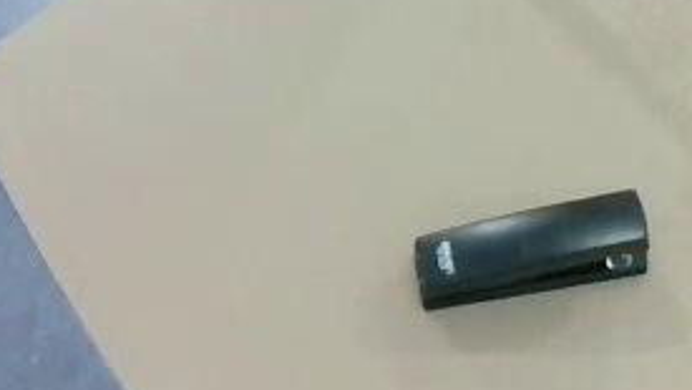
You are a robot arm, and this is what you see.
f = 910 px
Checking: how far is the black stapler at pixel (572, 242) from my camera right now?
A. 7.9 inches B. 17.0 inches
B
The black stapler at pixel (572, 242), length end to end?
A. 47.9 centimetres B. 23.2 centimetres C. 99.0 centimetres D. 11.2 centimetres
D
